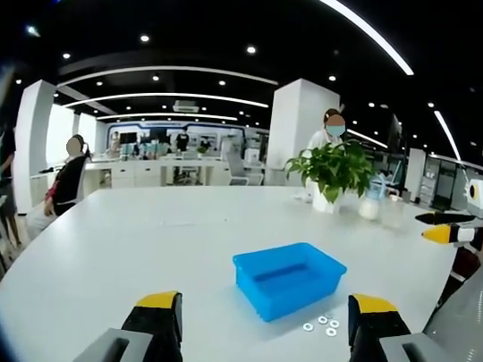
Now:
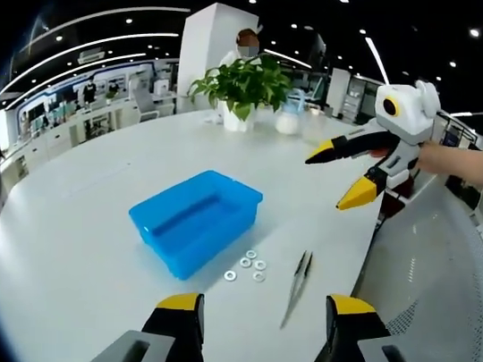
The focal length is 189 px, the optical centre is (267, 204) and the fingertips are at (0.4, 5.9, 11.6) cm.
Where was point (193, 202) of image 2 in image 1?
[286, 265]
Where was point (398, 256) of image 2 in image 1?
[447, 338]
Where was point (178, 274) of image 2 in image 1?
[264, 316]
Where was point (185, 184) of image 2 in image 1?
[283, 249]
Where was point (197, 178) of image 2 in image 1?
[293, 246]
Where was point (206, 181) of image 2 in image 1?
[299, 251]
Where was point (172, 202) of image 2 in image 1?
[270, 260]
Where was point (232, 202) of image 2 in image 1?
[317, 271]
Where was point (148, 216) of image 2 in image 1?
[249, 265]
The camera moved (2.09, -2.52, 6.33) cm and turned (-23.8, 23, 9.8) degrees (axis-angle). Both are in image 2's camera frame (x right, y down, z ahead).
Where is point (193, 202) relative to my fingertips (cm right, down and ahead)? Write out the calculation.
Match in image 1: (286, 265)
Lens distortion: too large to triangulate
Estimated depth: about 31.3 cm
Right of the camera: about -12.8 cm
Down from the camera: about -0.3 cm
From the fingertips = (right, down, depth) - fingertips = (-12.8, -0.3, 31.3) - (0.4, 5.9, 11.6) = (-13.2, -6.2, 19.7) cm
Would closing now pinch that exact spot? no
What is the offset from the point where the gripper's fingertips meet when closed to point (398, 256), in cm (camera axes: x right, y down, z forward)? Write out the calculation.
Match in image 1: (447, 338)
Lens distortion: too large to triangulate
Estimated depth: about 24.4 cm
Right of the camera: about 21.3 cm
Down from the camera: about 8.4 cm
From the fingertips = (right, down, depth) - fingertips = (21.3, 8.4, 24.4) - (0.4, 5.9, 11.6) = (20.9, 2.5, 12.8) cm
Would closing now pinch that exact spot? no
